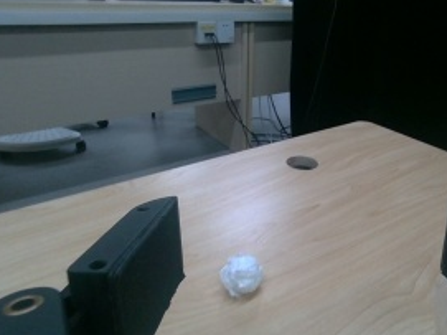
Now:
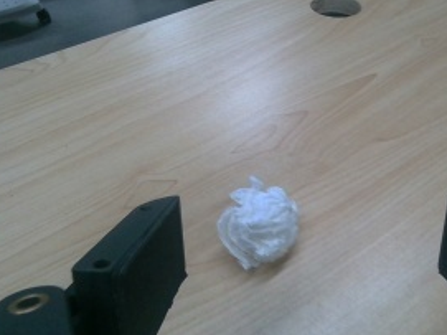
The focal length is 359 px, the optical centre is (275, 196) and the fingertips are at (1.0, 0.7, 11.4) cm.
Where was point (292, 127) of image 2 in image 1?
[266, 231]
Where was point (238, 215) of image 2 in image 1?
[230, 267]
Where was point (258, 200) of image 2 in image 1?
[241, 260]
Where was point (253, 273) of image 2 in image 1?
[235, 300]
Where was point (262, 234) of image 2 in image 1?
[242, 276]
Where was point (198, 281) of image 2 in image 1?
[202, 303]
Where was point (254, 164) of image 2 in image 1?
[242, 249]
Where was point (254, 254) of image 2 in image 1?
[237, 288]
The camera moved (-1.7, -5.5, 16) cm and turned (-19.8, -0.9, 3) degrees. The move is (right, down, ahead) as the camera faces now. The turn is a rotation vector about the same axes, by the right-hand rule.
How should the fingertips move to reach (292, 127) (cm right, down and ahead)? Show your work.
Match in image 1: (266, 231)
Lens distortion: small
Without the rotation = (266, 231) rotated by (19.8, 0.9, -3) degrees = (270, 105)
Parallax in x = 270 - 292 = -22 px
Pixels from centre = 270 - 275 = -5 px
Depth = (focal length * move right - pixels from centre * move ahead) / parallax = (359 * (-1.7) - (-5) * 16) / (-22) = (-610.3 - (-80)) / (-22) = -530.3 / (-22) = 24.1 cm
Right of the camera = (x - centre x) * depth / focal length = (292 - 275) * 24.1 / 359 = 1.1 cm
Down from the camera = (y - centre y) * depth / focal length = (127 - 196) * 24.1 / 359 = -4.6 cm
Offset = (right, down, depth) - fingertips = (1.1, -4.6, 24.1) - (1.0, 0.7, 11.4) = (0.1, -5.3, 12.7) cm
Would closing now pinch that exact spot? no
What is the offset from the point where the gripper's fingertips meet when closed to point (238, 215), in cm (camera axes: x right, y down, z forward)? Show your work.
Match in image 1: (230, 267)
Lens distortion: small
Without the rotation = (230, 267) rotated by (19.8, 0.9, -3) degrees = (237, 144)
Parallax in y = 144 - 215 = -71 px
Pixels from centre = 144 - 196 = -52 px
Depth = (focal length * move down - pixels from centre * move ahead) / parallax = (359 * (-5.5) - (-52) * 16) / (-71) = (-1974.5 - (-832)) / (-71) = -1142.5 / (-71) = 16.1 cm
Right of the camera = (x - centre x) * depth / focal length = (238 - 275) * 16.1 / 359 = -1.7 cm
Down from the camera = (y - centre y) * depth / focal length = (215 - 196) * 16.1 / 359 = 0.9 cm
Offset = (right, down, depth) - fingertips = (-1.7, 0.9, 16.1) - (1.0, 0.7, 11.4) = (-2.7, 0.2, 4.7) cm
Would closing now pinch that exact spot? no
